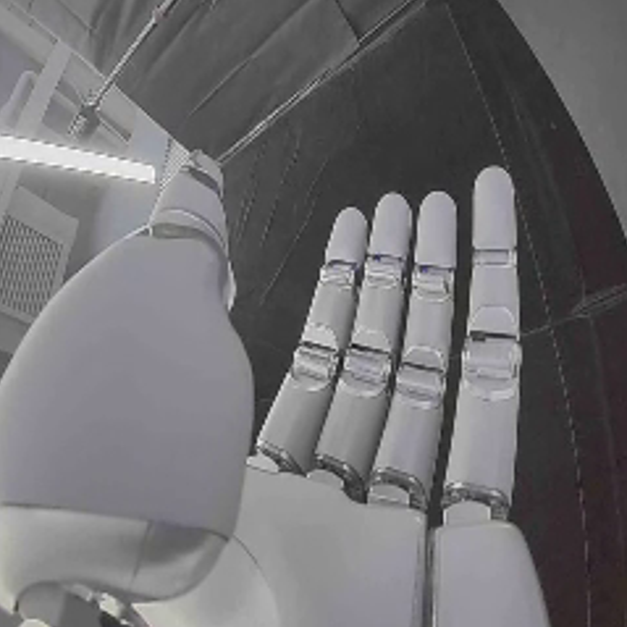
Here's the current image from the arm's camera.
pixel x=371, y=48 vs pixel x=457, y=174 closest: Pixel x=457, y=174
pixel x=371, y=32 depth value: 108.5 cm
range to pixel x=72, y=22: 82.2 cm
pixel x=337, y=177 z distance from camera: 106.9 cm
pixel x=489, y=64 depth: 75.2 cm
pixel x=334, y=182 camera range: 107.4 cm
